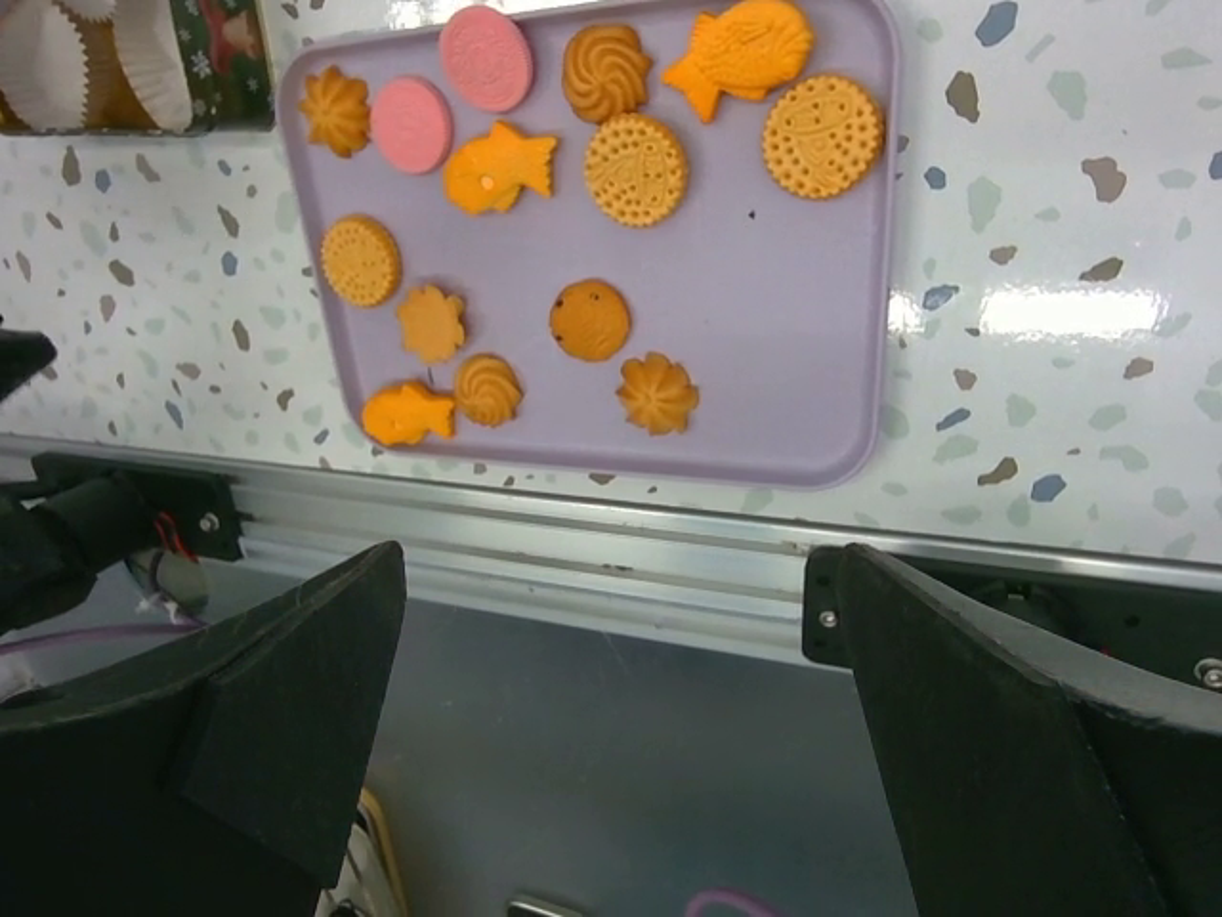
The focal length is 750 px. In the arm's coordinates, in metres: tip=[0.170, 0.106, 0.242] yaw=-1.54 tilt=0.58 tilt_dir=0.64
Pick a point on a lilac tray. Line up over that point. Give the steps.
Lilac tray: pixel (764, 325)
Where the gripper would land: (799, 322)
Error right in the image ≈ -0.016 m
Error up in the image ≈ -0.003 m
Image right, in the arm's axes = (cos(yaw), sin(yaw)) = (cos(-1.54), sin(-1.54)) = (0.031, -1.000)
Image up, in the arm's axes = (-sin(yaw), cos(yaw)) = (1.000, 0.031)
Move = error right * image right + error up * image up = -0.016 * (0.031, -1.000) + (-0.003) * (1.000, 0.031) = (-0.003, 0.016) m
Goal = tip + move = (0.170, 0.106) + (-0.003, 0.016) = (0.167, 0.122) m
Length of the move = sqrt((-0.003)^2 + 0.016^2) = 0.016 m
Lined up before moving (within 0.02 m)? 0.016 < 0.02, so yes
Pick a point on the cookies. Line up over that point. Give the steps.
Cookies: pixel (634, 169)
Where the gripper would land: (799, 322)
Error right in the image ≈ -0.075 m
Error up in the image ≈ 0.066 m
Image right, in the arm's axes = (cos(yaw), sin(yaw)) = (cos(-1.54), sin(-1.54)) = (0.031, -1.000)
Image up, in the arm's axes = (-sin(yaw), cos(yaw)) = (1.000, 0.031)
Move = error right * image right + error up * image up = -0.075 * (0.031, -1.000) + 0.066 * (1.000, 0.031) = (0.064, 0.077) m
Goal = tip + move = (0.170, 0.106) + (0.064, 0.077) = (0.234, 0.183) m
Length of the move = sqrt(0.064^2 + 0.077^2) = 0.100 m
Lined up before moving (within 0.02 m)? 0.100 >= 0.02, so no
